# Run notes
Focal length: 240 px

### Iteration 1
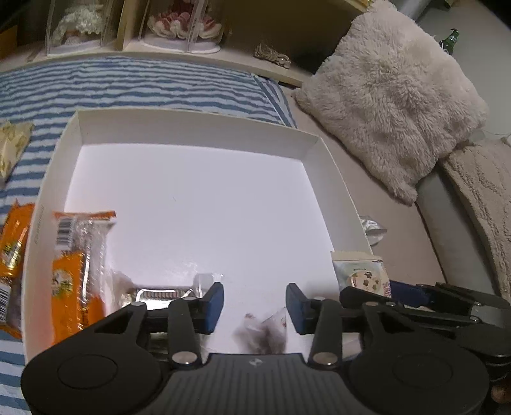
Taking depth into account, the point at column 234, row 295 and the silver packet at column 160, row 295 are 76 millimetres apart.
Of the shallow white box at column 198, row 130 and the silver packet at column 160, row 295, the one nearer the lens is the silver packet.
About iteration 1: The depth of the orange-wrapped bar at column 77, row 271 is 141 millimetres.
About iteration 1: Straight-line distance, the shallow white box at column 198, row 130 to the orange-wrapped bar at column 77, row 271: 204 millimetres.

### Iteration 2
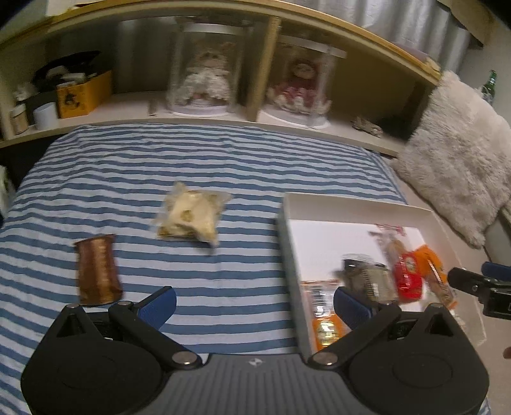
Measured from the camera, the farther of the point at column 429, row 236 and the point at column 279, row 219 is the point at column 429, row 236.
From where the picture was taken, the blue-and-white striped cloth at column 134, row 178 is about 323 millimetres away.
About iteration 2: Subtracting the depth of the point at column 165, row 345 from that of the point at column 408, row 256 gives 242 millimetres.
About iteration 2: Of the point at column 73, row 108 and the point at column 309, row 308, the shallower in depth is the point at column 309, row 308.
